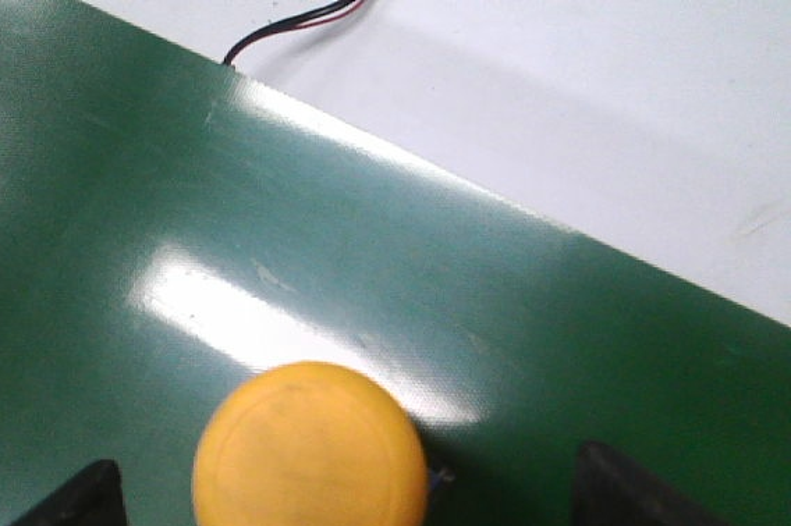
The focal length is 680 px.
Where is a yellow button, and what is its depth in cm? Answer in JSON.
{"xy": [309, 465], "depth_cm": 11.3}
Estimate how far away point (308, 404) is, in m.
0.12
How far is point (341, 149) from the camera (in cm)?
19.9
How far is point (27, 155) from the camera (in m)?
0.21
